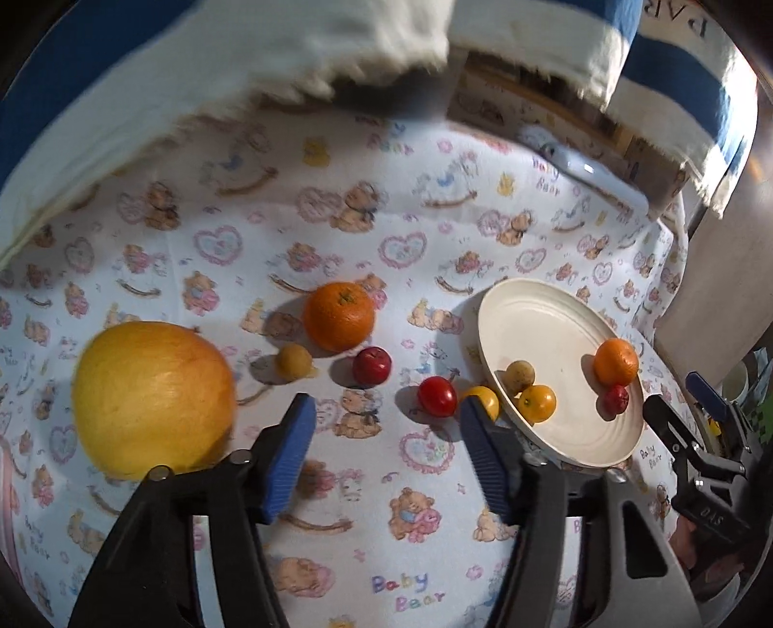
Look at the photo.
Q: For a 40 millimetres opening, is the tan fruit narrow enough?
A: Yes.
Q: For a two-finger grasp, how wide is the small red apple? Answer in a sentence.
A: The real-world width of the small red apple is close to 27 millimetres.
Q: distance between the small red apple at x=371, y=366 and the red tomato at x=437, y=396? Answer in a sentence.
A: Measured point to point, the small red apple and the red tomato are 47 millimetres apart.
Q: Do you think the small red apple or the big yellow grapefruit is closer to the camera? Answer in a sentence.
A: Weighing the small red apple against the big yellow grapefruit for camera distance, the nearer is the big yellow grapefruit.
